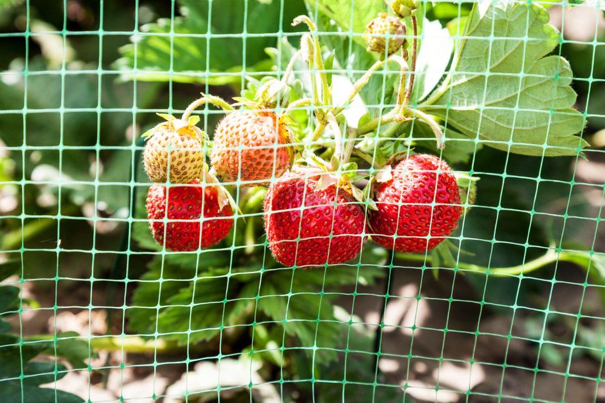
Operator: Tell me if the strawberry stem at [513, 269] is beyond 900 mm from the camera. Reply YES or NO.
Robot: NO
Operator: Tell me the distance between the camera and the red strawberry at [312, 222]. Measure in mm. Just the number.
Robot: 342
Operator: For this image, determine the depth of the spot at pixel [216, 204]. Measure in mm. Just the number.
Robot: 352
Operator: how far the strawberry calyx at [338, 176] from the hairy stem at [413, 60]
Measure in mm. Just the number.
Robot: 47
Operator: i need the depth for the strawberry calyx at [338, 176]
Measure in mm. Just the number.
Robot: 339
Operator: The hairy stem at [413, 60] — depth, in mm? Just the number.
Robot: 335
Operator: closest to cam between the unripe white strawberry at [174, 151] and the spot at pixel [222, 340]?
Robot: unripe white strawberry at [174, 151]
Operator: Work out how far the spot at pixel [277, 195] is from the camera's viewpoint. Measure in mm. Just the number.
Robot: 344
